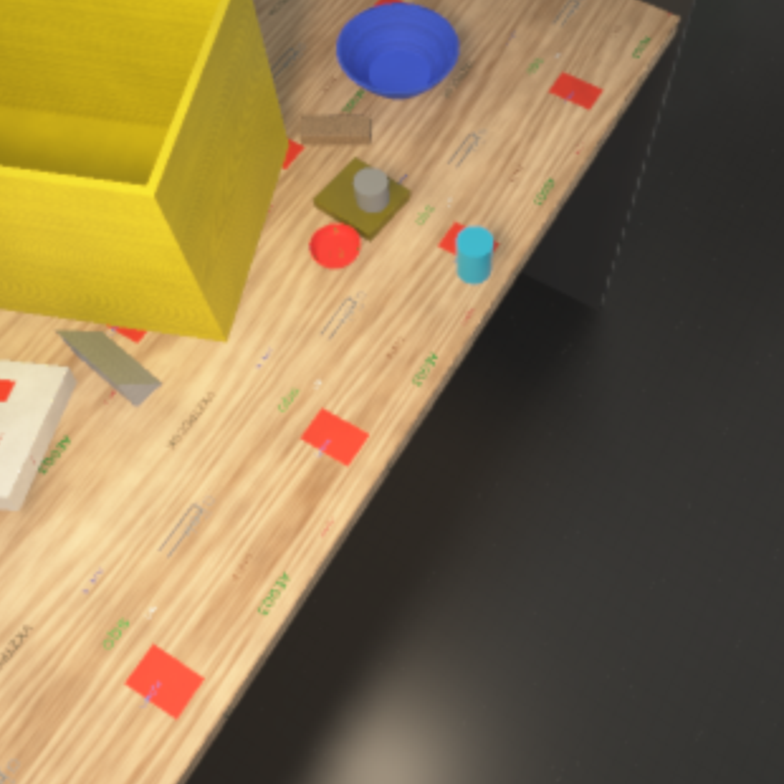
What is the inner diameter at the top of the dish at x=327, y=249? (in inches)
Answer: 2
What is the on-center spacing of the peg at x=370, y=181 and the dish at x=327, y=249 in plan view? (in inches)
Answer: 3
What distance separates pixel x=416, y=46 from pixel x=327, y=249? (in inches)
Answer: 12
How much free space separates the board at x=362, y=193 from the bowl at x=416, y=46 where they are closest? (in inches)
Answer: 3
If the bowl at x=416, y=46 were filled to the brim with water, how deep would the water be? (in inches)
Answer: 2
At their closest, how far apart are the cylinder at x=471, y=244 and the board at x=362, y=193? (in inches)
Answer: 4
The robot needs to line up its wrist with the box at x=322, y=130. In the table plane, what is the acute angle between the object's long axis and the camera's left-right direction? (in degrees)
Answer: 1
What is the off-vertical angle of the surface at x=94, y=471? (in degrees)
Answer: 90
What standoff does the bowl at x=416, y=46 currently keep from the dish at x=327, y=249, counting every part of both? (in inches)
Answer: 7
